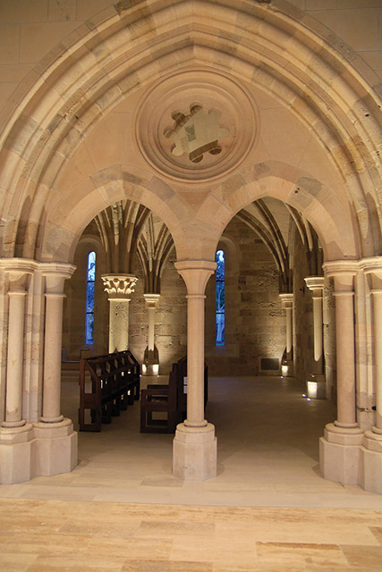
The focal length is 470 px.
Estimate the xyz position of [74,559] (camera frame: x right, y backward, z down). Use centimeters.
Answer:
(-66, -264, 155)

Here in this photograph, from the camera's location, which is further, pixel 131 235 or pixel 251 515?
pixel 131 235

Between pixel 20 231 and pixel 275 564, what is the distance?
10.5 ft

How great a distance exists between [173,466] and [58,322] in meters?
1.66

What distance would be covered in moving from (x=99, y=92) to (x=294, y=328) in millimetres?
8310

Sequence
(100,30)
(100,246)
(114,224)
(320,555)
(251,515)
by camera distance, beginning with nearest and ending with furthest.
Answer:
(320,555)
(251,515)
(100,30)
(114,224)
(100,246)

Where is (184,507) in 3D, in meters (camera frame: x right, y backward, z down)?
(-0.05, -3.38, 1.61)

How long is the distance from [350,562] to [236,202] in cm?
295

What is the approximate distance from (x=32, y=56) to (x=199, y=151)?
1628mm

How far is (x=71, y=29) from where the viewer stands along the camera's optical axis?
3.91m

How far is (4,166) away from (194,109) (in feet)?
5.91

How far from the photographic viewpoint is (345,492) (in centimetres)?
370

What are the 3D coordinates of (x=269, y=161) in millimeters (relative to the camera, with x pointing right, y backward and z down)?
(721, -4258, -1142)

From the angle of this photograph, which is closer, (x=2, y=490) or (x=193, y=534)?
(x=193, y=534)

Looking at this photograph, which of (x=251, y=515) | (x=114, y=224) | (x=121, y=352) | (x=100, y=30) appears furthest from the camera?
(x=114, y=224)

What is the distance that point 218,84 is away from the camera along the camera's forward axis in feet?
14.2

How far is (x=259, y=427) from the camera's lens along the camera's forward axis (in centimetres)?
598

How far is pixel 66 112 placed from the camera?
163 inches

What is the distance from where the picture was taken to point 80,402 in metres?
5.77

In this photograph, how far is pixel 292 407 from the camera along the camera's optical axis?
24.2 feet

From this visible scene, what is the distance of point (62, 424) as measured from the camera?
414cm

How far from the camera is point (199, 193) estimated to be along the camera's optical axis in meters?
4.35
